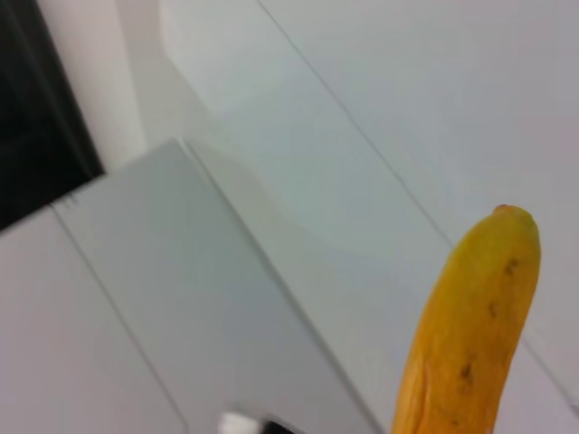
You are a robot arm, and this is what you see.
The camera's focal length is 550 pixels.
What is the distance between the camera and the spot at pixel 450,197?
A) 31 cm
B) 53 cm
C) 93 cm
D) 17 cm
B
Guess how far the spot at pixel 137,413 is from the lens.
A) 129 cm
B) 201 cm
A
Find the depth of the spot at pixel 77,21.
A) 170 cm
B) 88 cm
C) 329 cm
A
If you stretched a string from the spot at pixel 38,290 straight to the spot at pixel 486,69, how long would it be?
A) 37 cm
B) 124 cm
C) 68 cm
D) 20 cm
B
